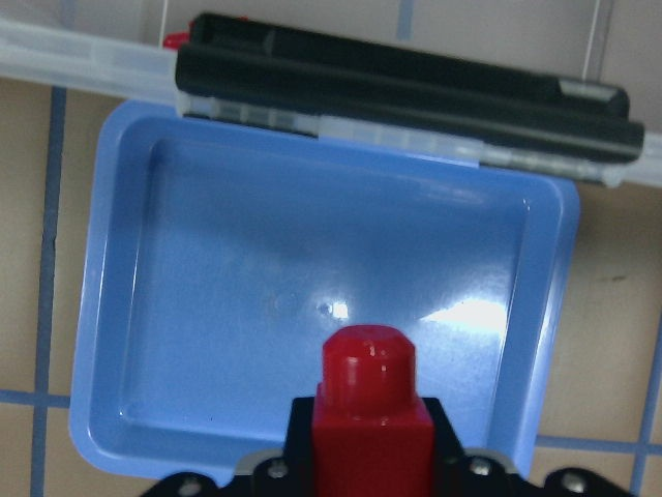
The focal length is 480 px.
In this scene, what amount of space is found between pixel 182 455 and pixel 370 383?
28.1 cm

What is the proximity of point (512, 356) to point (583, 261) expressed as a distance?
0.093 metres

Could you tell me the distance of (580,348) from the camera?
1.240ft

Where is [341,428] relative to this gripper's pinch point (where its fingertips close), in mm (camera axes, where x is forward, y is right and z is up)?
(-38, -10, 12)

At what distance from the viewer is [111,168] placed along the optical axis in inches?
12.60

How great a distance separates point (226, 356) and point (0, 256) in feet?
0.587

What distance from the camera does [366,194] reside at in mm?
356

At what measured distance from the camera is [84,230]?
34.8cm

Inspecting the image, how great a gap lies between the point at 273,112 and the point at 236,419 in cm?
26.4

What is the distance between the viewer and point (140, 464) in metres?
0.345

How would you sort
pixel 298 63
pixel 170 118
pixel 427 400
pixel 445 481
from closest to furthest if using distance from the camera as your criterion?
pixel 445 481 → pixel 427 400 → pixel 298 63 → pixel 170 118

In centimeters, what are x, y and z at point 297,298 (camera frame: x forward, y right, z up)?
(36.0, -2.8, -3.8)

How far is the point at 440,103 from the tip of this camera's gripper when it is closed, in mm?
118

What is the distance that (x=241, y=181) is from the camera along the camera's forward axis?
35.0 cm

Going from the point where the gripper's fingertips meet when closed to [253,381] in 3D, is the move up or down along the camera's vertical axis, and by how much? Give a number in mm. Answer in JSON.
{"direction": "down", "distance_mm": 43}

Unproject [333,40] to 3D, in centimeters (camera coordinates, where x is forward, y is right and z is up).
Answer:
(18.4, -0.1, 8.0)

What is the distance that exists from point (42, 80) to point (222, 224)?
17.8 cm

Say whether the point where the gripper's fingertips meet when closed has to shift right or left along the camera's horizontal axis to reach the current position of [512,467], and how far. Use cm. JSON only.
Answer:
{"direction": "right", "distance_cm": 3.1}

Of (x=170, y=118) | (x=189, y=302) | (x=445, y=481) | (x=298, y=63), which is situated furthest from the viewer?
(x=189, y=302)

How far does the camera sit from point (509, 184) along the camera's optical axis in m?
0.359

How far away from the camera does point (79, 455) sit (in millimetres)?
363

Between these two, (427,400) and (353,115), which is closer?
(427,400)

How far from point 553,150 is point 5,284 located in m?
0.370

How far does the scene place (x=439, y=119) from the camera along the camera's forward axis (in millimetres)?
181

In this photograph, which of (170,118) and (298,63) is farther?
(170,118)

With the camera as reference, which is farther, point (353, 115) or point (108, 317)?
point (108, 317)

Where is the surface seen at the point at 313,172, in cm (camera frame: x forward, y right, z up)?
(35.2, -1.6, 5.6)
